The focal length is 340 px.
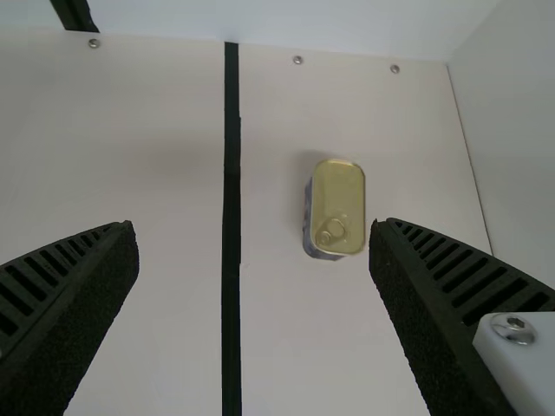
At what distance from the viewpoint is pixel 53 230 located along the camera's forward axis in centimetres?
33.7

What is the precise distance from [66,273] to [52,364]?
0.079 ft

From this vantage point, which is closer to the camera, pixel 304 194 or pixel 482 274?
pixel 482 274

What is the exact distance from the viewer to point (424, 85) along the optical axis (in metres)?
0.479

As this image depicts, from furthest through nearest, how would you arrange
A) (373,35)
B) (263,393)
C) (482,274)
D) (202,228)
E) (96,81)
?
(373,35) → (96,81) → (202,228) → (263,393) → (482,274)

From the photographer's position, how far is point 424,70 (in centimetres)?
48.7

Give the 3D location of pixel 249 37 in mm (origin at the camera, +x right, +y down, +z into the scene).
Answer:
(-38, -223, 444)

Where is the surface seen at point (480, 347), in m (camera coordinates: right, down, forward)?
(0.037, 0.026, 0.062)

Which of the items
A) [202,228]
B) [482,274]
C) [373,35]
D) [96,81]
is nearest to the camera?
[482,274]

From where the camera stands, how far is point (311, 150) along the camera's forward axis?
0.415m

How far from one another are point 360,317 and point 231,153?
0.230 metres

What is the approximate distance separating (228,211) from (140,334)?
0.148 metres

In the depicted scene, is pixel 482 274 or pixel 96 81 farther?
pixel 96 81

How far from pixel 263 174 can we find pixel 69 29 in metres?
0.303

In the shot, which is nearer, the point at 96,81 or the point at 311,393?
the point at 311,393

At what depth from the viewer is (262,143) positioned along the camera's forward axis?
40.8 cm

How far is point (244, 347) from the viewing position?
1.081 feet

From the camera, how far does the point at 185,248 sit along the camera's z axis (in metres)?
0.352

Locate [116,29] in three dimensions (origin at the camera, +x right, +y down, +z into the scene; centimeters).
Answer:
(-20.3, -22.3, 42.3)

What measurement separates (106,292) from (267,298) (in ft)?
0.880

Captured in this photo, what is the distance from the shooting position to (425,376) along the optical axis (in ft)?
0.245

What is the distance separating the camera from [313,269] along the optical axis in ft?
1.201

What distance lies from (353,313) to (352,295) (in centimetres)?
1.9
